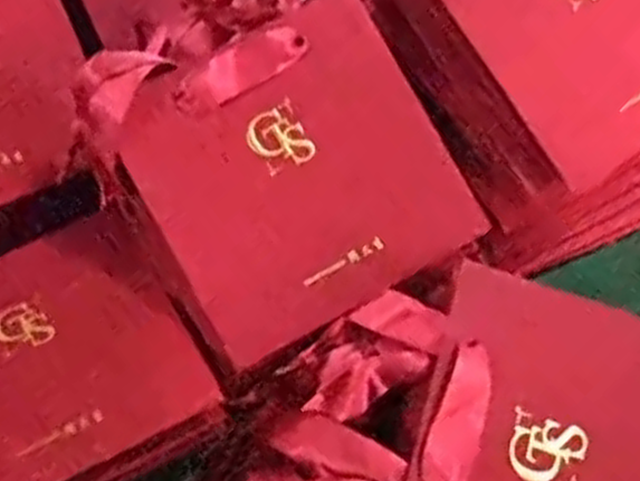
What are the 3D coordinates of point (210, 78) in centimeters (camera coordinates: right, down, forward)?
(-5.2, -7.6, 41.4)

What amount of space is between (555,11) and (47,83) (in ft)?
0.877

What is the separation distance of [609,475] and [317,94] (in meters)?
0.213

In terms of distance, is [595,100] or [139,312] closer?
[139,312]

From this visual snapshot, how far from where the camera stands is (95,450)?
1.262 feet

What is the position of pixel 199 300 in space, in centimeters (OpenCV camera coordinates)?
(-5.6, 2.8, 40.4)

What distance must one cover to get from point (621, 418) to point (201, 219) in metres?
0.203

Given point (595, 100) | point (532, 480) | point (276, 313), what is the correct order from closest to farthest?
point (532, 480) < point (276, 313) < point (595, 100)

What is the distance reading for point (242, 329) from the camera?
40.3cm

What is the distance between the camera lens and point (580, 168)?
48.2 centimetres

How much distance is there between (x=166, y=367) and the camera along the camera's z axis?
0.401 meters

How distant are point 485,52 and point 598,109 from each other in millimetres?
68

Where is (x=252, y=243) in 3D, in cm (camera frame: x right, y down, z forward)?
(-3.2, 0.1, 41.3)

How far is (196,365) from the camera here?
0.399m

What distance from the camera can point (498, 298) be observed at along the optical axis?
372mm

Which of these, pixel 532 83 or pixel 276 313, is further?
pixel 532 83

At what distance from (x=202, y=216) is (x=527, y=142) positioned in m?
0.156

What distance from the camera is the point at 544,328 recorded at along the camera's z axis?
0.372 meters

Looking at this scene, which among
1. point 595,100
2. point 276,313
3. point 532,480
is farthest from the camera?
point 595,100

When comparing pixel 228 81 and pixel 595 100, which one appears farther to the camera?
pixel 595 100

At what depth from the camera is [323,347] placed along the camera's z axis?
0.410 meters

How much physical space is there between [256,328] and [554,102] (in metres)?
0.200

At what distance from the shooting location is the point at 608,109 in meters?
0.472
